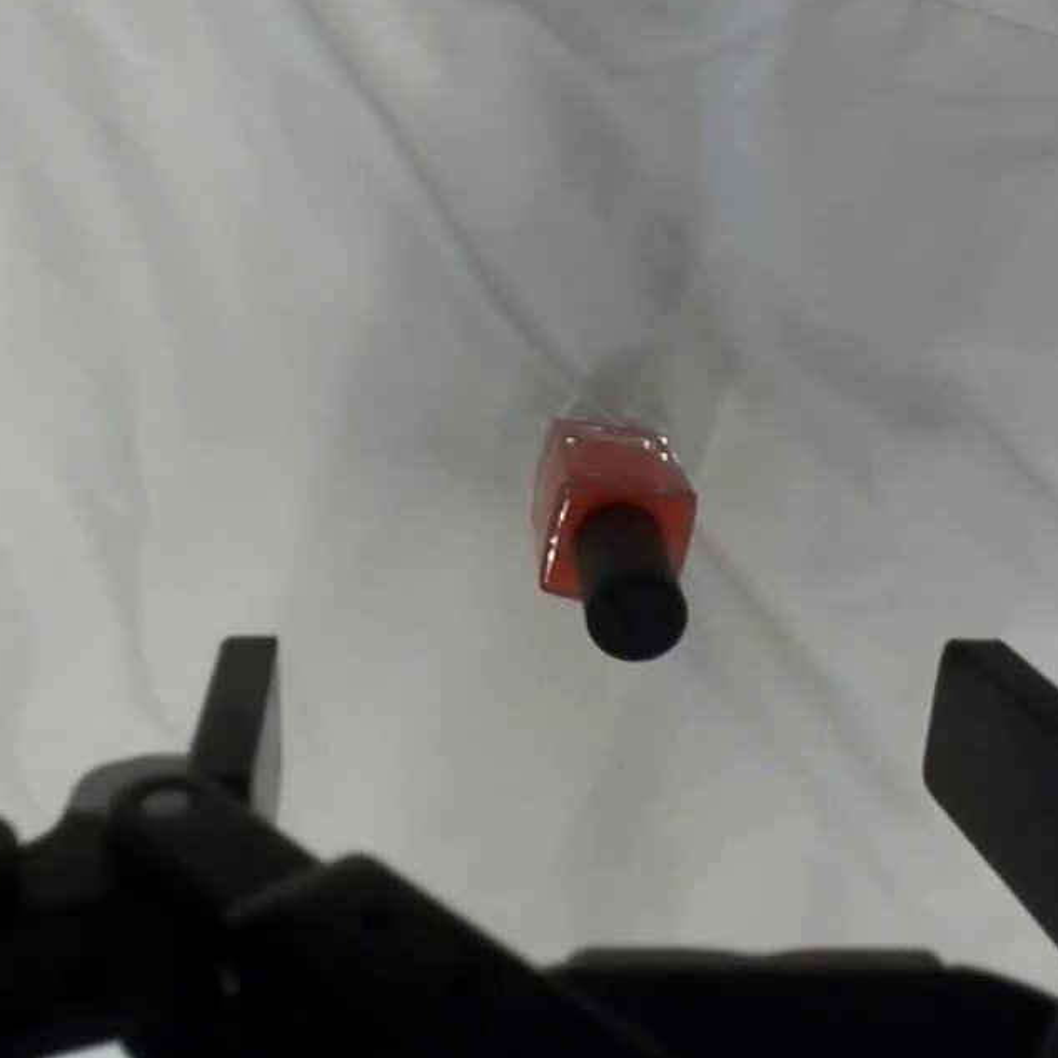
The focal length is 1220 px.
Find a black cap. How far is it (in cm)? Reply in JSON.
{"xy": [621, 558], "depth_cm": 21.3}
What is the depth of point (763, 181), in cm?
26.1
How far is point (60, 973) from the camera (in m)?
0.112
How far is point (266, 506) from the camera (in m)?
0.289
